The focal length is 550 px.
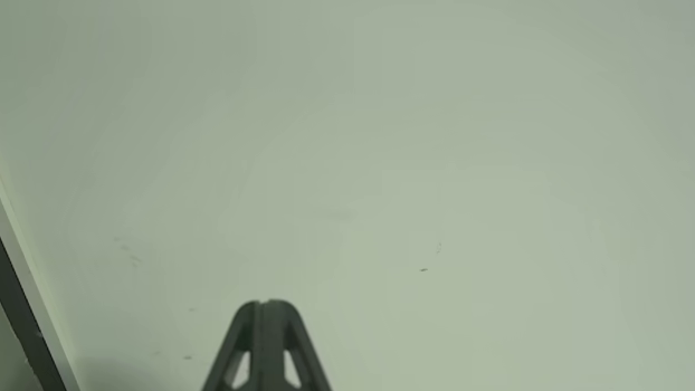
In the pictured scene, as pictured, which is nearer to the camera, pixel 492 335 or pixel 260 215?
pixel 260 215

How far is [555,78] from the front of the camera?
0.624m

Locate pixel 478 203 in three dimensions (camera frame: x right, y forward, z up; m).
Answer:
(0.152, 0.672, -0.013)

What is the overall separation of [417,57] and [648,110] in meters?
0.253

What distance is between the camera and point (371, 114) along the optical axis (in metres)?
0.620

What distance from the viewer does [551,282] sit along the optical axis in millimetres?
719

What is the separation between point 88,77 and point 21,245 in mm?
239

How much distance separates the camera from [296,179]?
64.0cm

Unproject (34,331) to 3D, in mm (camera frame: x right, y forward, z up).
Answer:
(-434, 679, -183)

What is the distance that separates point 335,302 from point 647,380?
454mm

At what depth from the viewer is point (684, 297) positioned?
73.1 centimetres

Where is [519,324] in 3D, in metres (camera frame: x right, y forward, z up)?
(0.228, 0.742, -0.173)

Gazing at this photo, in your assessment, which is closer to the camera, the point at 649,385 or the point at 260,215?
the point at 260,215

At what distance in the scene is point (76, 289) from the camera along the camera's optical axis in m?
0.665

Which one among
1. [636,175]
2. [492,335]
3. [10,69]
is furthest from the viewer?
[492,335]

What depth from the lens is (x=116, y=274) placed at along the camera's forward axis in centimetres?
66.2

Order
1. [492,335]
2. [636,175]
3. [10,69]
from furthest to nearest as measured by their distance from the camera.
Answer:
[492,335], [636,175], [10,69]

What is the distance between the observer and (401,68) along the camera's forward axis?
60.6 cm

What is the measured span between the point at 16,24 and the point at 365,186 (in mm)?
410

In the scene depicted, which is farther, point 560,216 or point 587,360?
point 587,360

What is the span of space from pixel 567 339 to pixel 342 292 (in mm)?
311

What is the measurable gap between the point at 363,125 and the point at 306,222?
0.428 feet

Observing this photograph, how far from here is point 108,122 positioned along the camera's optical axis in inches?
23.20
